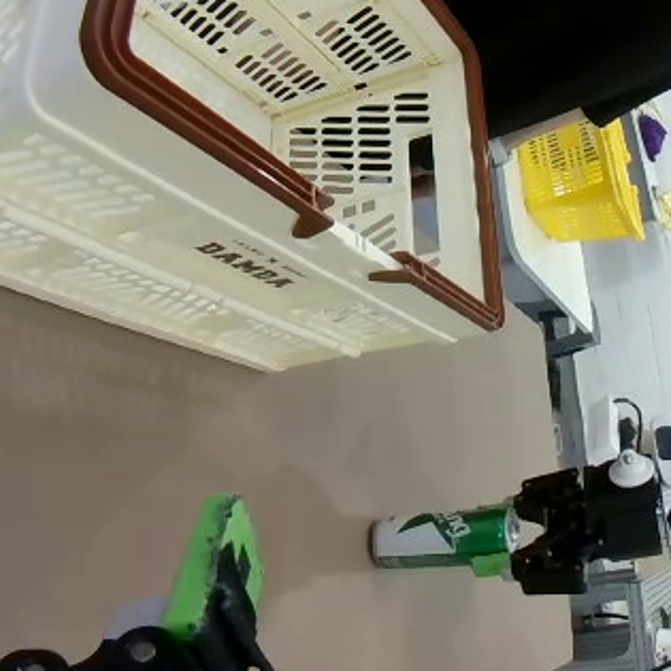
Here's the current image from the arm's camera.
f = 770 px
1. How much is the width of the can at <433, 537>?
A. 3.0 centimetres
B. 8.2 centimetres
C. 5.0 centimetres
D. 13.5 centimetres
C
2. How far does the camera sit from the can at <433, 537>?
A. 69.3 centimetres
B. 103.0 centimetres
A
